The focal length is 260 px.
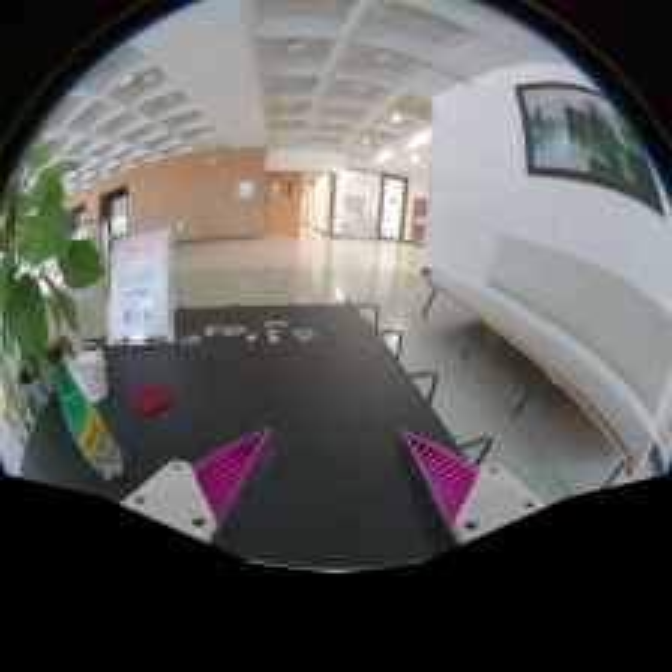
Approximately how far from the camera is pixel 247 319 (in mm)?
793

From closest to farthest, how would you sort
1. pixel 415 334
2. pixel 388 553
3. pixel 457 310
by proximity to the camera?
pixel 388 553 → pixel 415 334 → pixel 457 310

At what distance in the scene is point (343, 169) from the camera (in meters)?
5.927

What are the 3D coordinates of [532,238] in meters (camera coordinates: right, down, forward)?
(1.678, -0.827, 1.646)

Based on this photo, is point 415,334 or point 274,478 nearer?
point 274,478

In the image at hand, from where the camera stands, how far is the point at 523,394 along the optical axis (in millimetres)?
1109

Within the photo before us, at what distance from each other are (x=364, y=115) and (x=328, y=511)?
225.68 inches

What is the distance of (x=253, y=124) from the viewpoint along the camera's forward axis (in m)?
3.769

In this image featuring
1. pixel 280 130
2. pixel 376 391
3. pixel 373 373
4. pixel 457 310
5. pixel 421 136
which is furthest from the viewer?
pixel 280 130

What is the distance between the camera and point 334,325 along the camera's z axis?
805 millimetres

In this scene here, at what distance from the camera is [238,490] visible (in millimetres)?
87

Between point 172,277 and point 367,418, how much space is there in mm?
593

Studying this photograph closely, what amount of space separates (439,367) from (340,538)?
1.272 metres

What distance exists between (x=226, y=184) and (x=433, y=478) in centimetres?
705.7

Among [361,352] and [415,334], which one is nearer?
[361,352]

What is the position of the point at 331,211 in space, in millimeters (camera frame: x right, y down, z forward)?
(-123, -3118, 6114)

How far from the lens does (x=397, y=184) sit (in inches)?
228.10

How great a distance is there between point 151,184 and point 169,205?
97.7cm

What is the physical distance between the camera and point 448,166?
261.1cm

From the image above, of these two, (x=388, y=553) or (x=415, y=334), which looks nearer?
(x=388, y=553)

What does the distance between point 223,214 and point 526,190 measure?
6298 millimetres

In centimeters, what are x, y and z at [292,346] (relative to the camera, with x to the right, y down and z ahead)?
(-11.0, 2.8, 65.6)

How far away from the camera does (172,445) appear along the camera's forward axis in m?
0.322
